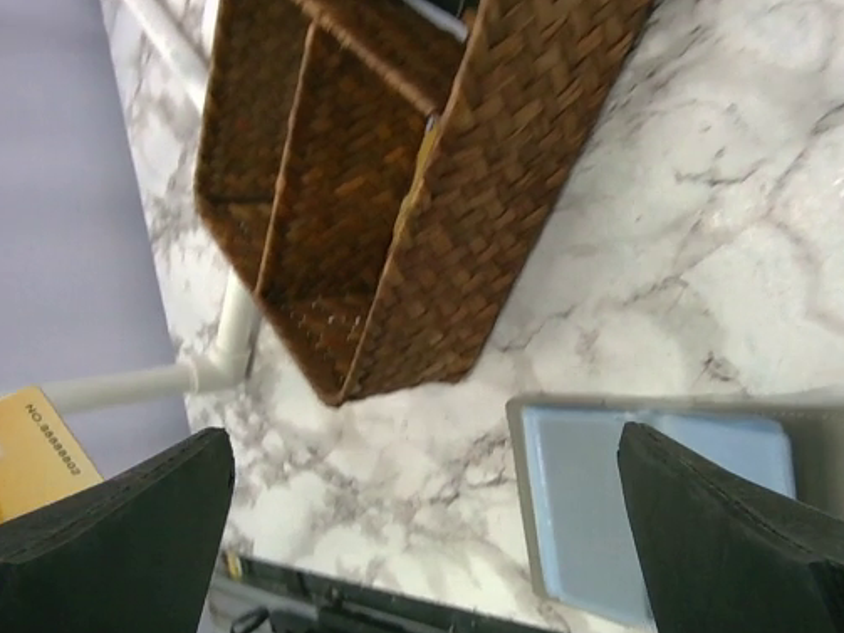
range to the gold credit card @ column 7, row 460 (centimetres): 19.6
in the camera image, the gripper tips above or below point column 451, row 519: above
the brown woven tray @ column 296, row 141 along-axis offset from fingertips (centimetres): 19.0
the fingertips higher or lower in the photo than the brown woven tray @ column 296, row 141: lower
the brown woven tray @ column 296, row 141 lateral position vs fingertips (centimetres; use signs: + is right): -6.4
